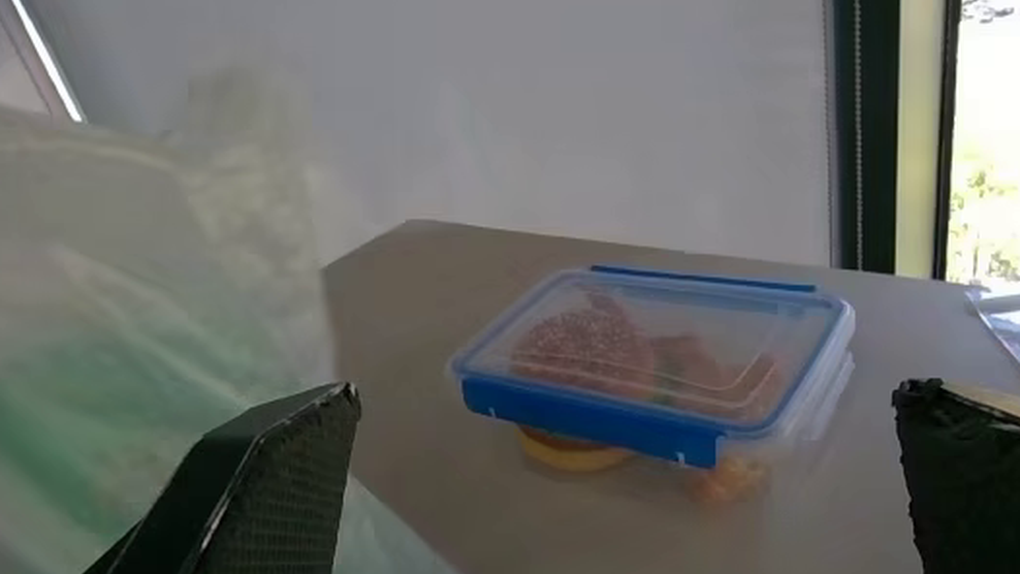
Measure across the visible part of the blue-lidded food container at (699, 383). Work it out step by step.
Real size: about 20.0 cm
Edges: (452, 362), (838, 396)
Apparent size = sqrt((838 - 452)^2 + (396 - 362)^2) = 387 px
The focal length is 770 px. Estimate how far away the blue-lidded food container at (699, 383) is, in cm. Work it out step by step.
Depth = focal length * real size / apparent size = 770 * 20.0 / 387 = 39.8 cm
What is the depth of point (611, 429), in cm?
36.3
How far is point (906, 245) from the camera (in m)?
0.743
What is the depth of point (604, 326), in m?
0.434
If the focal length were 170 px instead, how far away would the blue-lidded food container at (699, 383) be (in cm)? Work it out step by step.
Depth = focal length * real size / apparent size = 170 * 20.0 / 387 = 8.8 cm
